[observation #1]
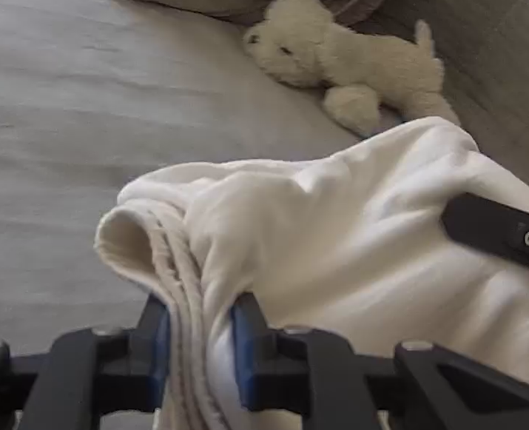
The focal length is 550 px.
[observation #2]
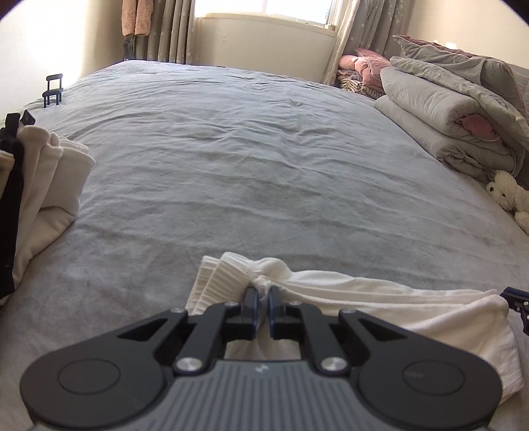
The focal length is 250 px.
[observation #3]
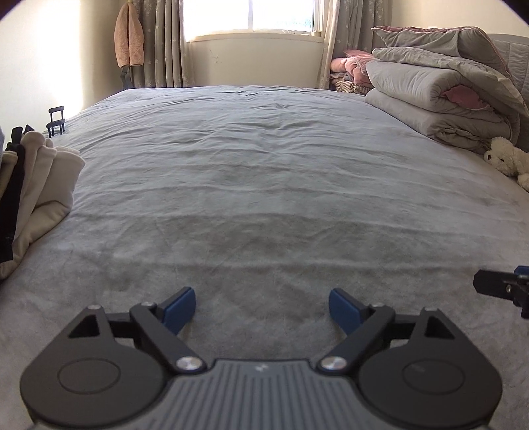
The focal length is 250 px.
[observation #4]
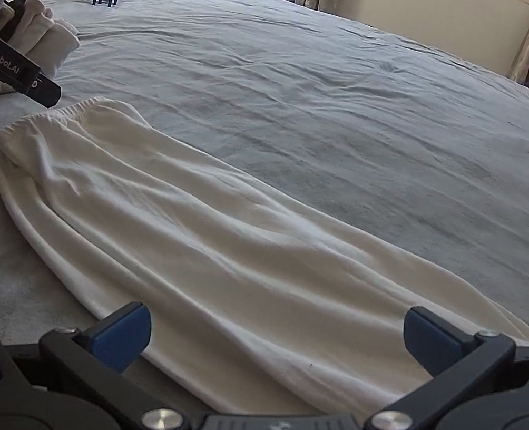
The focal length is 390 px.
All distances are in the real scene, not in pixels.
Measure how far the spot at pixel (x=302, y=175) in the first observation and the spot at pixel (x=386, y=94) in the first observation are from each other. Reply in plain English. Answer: approx 585 mm
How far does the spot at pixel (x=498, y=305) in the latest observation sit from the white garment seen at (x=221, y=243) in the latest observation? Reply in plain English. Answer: 184 mm
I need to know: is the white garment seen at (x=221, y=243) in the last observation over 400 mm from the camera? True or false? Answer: false
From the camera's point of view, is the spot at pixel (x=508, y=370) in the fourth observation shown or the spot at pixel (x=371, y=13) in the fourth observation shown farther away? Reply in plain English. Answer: The spot at pixel (x=371, y=13) in the fourth observation shown.
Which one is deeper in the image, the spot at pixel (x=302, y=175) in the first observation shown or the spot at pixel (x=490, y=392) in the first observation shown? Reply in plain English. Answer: Probably the spot at pixel (x=302, y=175) in the first observation shown.
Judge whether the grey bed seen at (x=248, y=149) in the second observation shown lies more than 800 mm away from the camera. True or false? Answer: false
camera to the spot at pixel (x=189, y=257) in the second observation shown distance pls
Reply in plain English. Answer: The camera is 199 mm from the spot at pixel (x=189, y=257) in the second observation shown.
